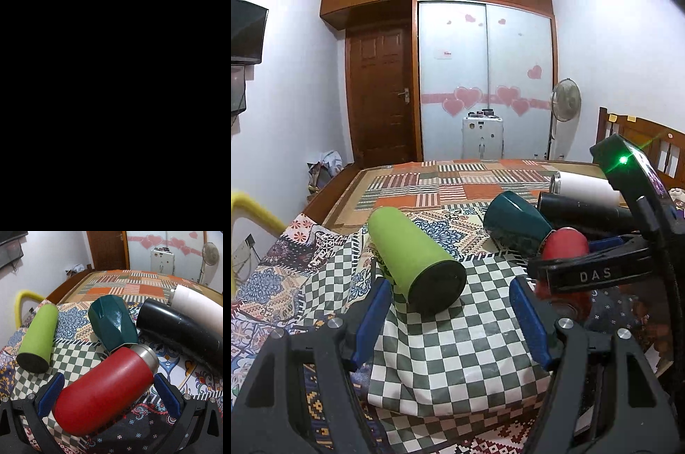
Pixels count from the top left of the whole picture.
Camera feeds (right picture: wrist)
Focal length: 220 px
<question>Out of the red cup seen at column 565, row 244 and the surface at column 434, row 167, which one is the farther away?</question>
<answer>Between the red cup seen at column 565, row 244 and the surface at column 434, row 167, the object deeper in the scene is the surface at column 434, row 167.</answer>
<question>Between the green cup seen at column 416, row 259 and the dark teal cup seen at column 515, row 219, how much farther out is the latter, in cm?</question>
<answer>The dark teal cup seen at column 515, row 219 is farther from the camera than the green cup seen at column 416, row 259 by 7.7 cm.</answer>
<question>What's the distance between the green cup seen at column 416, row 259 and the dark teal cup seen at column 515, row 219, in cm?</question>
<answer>The distance of the green cup seen at column 416, row 259 from the dark teal cup seen at column 515, row 219 is about 14.3 cm.</answer>
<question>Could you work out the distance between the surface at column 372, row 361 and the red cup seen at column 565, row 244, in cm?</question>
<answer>The segment joining the surface at column 372, row 361 and the red cup seen at column 565, row 244 has a length of 22.4 cm.</answer>
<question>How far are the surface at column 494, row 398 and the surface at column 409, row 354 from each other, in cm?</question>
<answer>The Euclidean distance from the surface at column 494, row 398 to the surface at column 409, row 354 measures 8.5 cm.</answer>
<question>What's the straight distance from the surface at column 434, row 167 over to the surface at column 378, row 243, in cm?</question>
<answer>Between the surface at column 434, row 167 and the surface at column 378, row 243, the distance is 110.3 cm.</answer>
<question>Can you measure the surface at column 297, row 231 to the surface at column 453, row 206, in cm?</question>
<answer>The segment joining the surface at column 297, row 231 and the surface at column 453, row 206 has a length of 58.0 cm.</answer>
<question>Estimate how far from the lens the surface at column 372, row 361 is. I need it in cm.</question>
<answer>The distance from the camera to the surface at column 372, row 361 is 15.6 cm.</answer>
